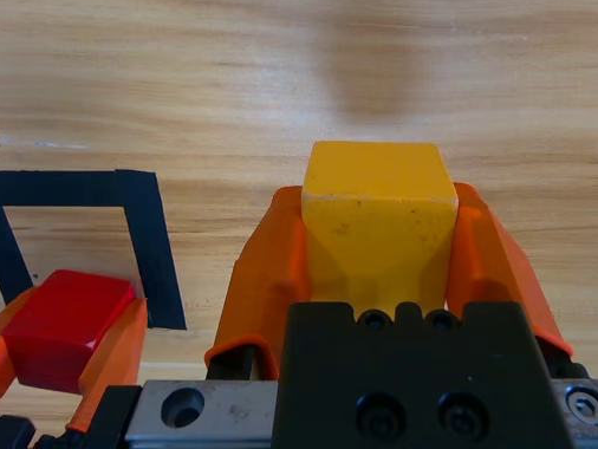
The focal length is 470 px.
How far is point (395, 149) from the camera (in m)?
0.139
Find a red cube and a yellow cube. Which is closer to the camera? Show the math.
Red cube: at (52, 337), depth ≈ 20.0 cm
Yellow cube: at (381, 201), depth ≈ 11.7 cm
Compare the depths: 11.7 < 20.0
Closer to the camera: yellow cube
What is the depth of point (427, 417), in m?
0.064
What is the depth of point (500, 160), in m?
0.217
